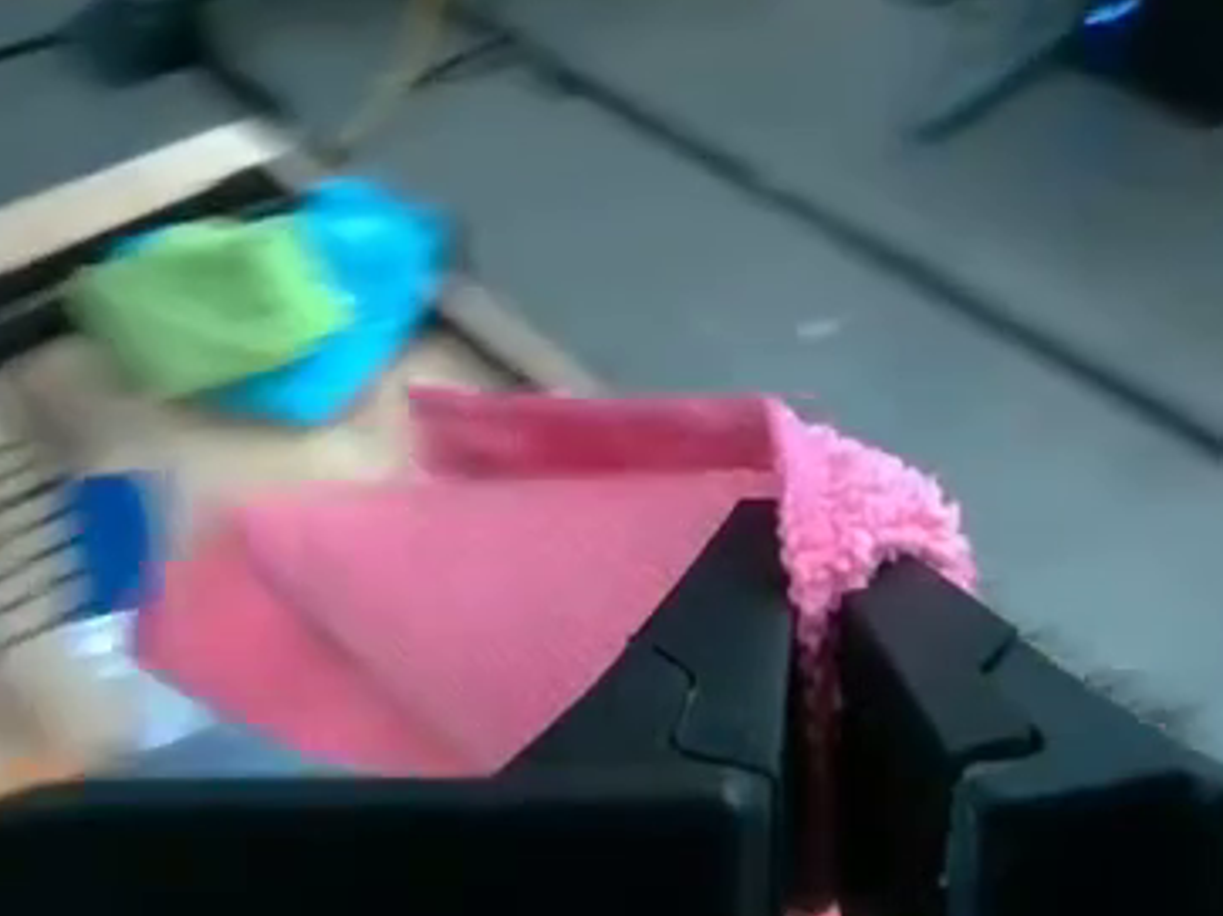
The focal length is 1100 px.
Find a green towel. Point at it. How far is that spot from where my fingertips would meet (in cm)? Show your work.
Where the fingertips would meet: pixel (808, 552), depth ~ 10.9 cm
Green towel: pixel (211, 305), depth ~ 73.2 cm
Ahead = object depth - fingertip depth = 73.2 - 10.9 = 62.3 cm
Right of the fingertips ~ -33.9 cm
Down from the fingertips ~ -5.8 cm
Straight-line distance = sqrt(ahead**2 + right**2 + down**2) = sqrt(62.3**2 + (-33.9)**2 + (-5.8)**2) = 71.2 cm
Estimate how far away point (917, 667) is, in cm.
7.1
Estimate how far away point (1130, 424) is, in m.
2.001
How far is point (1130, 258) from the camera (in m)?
2.375
